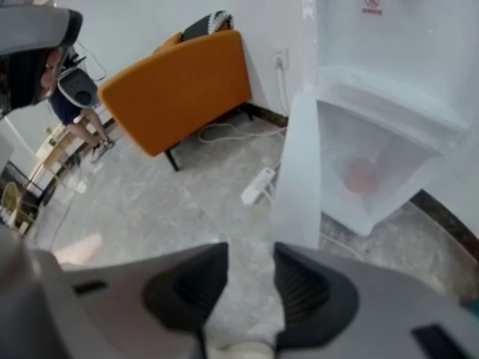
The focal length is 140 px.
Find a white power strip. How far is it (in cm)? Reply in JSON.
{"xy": [266, 177], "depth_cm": 58.8}
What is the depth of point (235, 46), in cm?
56.0
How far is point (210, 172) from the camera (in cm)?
70.1
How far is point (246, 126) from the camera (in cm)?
89.2
